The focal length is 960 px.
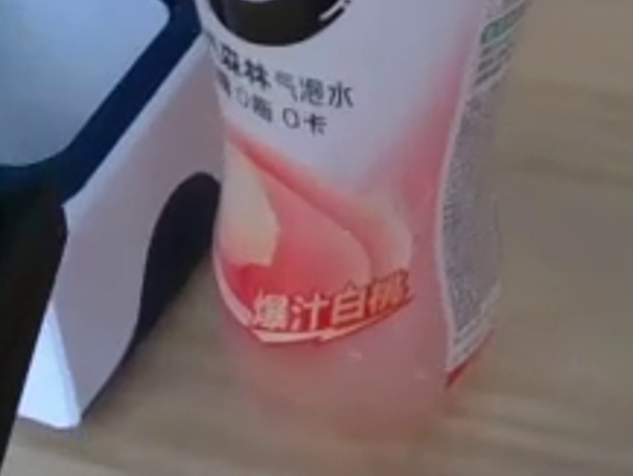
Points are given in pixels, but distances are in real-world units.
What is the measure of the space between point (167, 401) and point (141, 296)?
26mm

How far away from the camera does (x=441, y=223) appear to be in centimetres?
18.0

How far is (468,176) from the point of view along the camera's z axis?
17.8 cm

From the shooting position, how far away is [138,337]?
0.24 meters

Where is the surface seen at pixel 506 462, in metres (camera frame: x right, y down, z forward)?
(0.044, 0.052, 0.219)

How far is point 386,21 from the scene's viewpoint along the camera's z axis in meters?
0.14

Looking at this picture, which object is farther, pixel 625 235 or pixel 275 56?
pixel 625 235

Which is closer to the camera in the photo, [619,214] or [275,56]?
[275,56]

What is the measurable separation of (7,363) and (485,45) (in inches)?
3.56

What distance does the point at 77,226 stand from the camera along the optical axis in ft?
0.66

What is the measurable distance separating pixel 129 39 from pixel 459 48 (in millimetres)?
109

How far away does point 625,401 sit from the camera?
23.0 cm

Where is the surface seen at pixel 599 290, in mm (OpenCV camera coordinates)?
(78, 14, 258)

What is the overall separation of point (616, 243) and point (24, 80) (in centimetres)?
16.5

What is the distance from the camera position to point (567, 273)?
0.26 metres

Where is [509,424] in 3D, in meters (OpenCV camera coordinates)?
(0.046, 0.045, 0.226)

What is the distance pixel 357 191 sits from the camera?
0.17 metres

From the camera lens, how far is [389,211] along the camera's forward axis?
6.81 inches

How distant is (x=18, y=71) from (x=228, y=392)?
90 millimetres

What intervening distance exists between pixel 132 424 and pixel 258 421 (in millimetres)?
29
